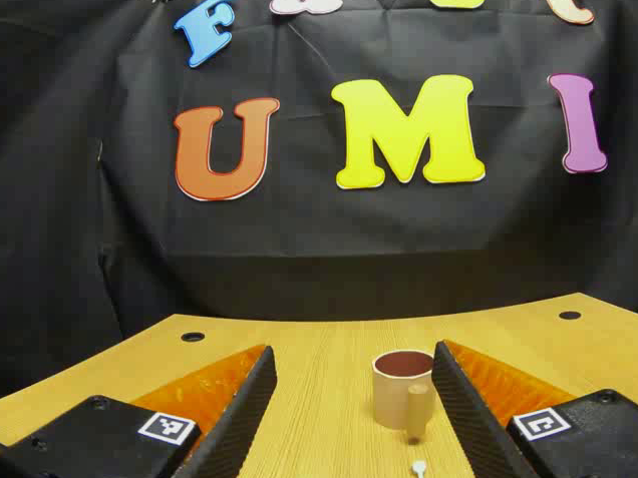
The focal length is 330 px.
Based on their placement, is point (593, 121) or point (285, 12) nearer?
point (593, 121)

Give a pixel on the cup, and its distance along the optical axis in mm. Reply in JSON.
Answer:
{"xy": [401, 388], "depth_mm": 296}

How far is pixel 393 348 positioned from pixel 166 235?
2.037 feet

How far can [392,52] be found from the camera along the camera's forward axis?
656 mm

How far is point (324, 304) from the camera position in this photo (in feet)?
2.36

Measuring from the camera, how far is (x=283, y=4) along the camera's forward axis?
0.68 metres

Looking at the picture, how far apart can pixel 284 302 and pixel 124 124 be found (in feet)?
2.31

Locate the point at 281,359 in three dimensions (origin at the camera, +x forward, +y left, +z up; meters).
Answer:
(0.535, 0.071, -0.244)

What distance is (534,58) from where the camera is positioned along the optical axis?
0.59 metres

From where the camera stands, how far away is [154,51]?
2.421 ft

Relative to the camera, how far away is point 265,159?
0.73m

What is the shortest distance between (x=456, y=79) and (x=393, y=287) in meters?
0.58

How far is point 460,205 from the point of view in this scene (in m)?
0.65

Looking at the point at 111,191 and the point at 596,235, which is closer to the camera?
the point at 596,235

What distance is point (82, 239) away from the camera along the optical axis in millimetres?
703

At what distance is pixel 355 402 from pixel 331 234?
41.2cm

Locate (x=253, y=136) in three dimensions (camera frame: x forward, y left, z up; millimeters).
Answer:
(733, 165, 278)
